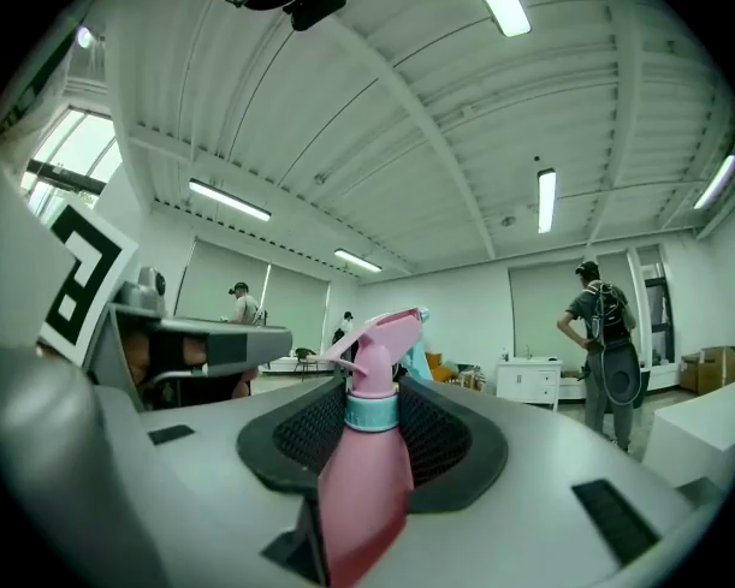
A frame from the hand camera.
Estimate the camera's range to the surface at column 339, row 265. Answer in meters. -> 4.800 m
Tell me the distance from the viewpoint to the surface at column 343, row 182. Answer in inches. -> 78.6 in
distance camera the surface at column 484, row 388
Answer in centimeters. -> 289.7 cm
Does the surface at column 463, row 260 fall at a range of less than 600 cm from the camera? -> yes
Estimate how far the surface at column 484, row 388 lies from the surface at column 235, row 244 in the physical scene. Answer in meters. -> 5.770 m
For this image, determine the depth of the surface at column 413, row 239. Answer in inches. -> 126.2 in
